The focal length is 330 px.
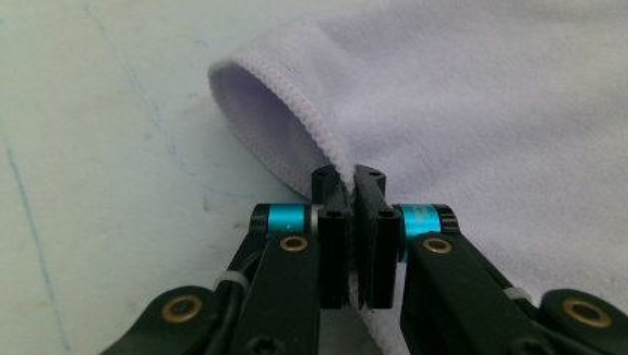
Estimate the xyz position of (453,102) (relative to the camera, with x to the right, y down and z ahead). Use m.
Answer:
(0.058, -0.031, 0.135)

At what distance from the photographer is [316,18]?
0.16 meters

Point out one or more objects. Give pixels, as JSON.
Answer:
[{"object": "stitched hem", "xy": [325, 147]}]

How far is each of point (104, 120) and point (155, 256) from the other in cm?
6.7

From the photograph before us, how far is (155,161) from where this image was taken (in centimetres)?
12.7

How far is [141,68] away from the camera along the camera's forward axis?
0.496ft

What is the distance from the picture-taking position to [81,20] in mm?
167

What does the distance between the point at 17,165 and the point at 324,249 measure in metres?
0.13

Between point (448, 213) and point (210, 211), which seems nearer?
point (448, 213)

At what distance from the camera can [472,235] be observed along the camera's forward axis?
3.80 inches

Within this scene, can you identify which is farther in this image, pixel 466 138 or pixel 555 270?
pixel 466 138

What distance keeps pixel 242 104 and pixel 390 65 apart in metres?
0.08

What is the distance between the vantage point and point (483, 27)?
168 mm

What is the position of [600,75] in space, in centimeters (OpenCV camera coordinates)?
(13.2, -4.7, 14.9)

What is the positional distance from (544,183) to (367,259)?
75 millimetres

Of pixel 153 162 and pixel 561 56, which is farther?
pixel 561 56

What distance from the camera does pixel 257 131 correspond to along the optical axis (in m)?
0.12

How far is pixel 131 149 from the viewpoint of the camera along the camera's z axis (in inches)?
5.09
